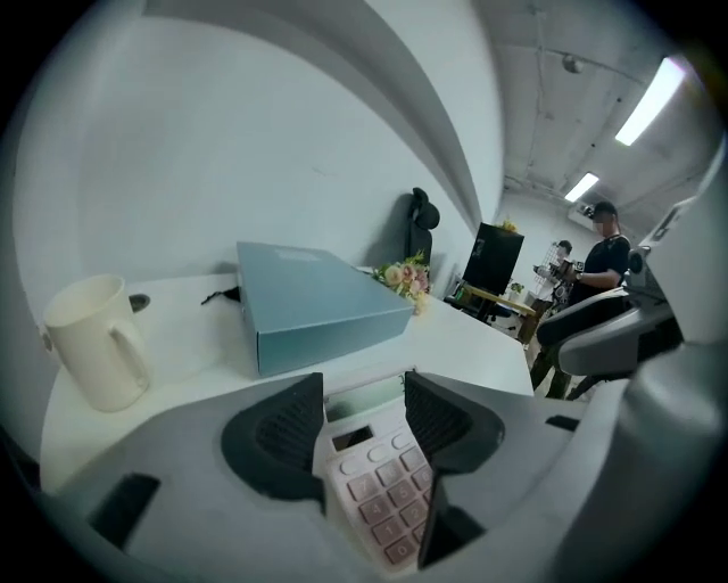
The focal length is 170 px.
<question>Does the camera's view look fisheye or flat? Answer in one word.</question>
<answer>Fisheye</answer>
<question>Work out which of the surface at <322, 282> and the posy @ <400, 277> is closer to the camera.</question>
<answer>Closer: the surface at <322, 282></answer>
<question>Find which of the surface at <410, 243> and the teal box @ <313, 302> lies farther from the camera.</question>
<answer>The more distant is the surface at <410, 243>.</answer>
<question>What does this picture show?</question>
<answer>A gripper holds a calculator above a white table with a mug, a flat box and some flowers on it, while people stand in the room behind.</answer>
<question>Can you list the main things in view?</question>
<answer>Mug, box, flowers, calculator, gripper, monitor, people</answer>
